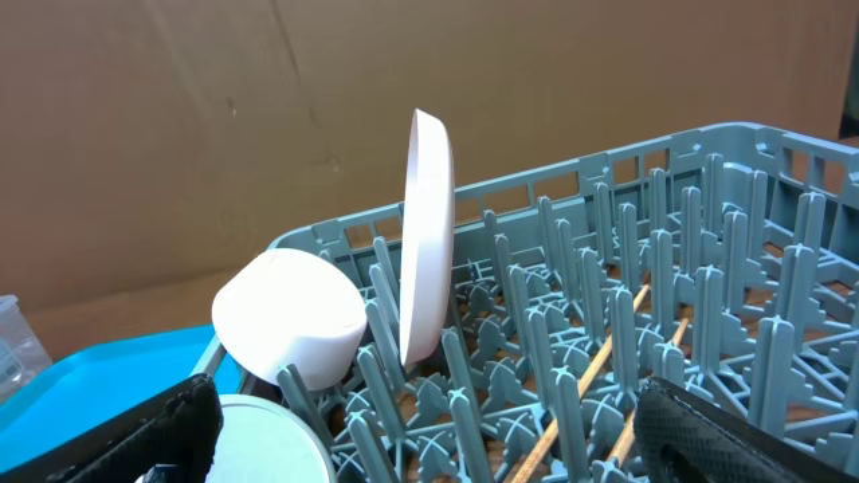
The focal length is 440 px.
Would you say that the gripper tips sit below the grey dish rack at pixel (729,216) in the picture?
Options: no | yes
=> yes
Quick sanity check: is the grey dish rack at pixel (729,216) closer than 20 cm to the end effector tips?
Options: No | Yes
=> No
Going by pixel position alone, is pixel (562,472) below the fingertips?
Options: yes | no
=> yes
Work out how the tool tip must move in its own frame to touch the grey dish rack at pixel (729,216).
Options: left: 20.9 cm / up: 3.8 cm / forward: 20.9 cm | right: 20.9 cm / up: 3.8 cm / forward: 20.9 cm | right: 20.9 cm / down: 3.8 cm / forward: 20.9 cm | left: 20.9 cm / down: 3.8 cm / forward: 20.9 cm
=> right: 20.9 cm / down: 3.8 cm / forward: 20.9 cm
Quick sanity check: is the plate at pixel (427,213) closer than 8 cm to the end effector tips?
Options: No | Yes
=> No
